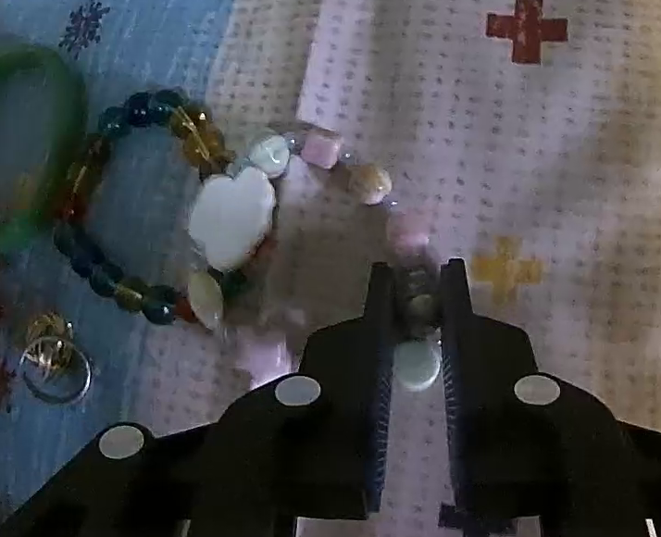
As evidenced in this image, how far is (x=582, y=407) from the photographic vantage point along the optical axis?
0.08 meters

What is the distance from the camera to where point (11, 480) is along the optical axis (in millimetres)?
146

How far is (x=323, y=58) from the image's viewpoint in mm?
136

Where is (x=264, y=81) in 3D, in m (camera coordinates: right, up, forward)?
(-0.018, 0.047, 0.141)

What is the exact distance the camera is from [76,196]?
0.15 meters

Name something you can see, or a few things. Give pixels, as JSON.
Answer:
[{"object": "shell bracelet", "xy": [234, 215]}]

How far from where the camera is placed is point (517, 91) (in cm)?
12.2

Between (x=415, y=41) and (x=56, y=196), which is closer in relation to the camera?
(x=415, y=41)

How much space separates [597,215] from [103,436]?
0.11 metres

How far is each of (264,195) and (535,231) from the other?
6.1cm

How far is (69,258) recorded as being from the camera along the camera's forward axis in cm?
14.8

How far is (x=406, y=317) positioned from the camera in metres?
0.12

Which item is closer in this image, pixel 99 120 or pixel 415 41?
pixel 415 41

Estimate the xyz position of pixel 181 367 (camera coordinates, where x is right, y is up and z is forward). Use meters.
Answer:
(-0.037, -0.025, 0.136)

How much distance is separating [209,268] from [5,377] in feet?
0.27

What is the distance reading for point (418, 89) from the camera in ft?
0.42

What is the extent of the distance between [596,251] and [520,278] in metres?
0.02

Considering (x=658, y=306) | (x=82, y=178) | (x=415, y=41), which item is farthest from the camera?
(x=82, y=178)
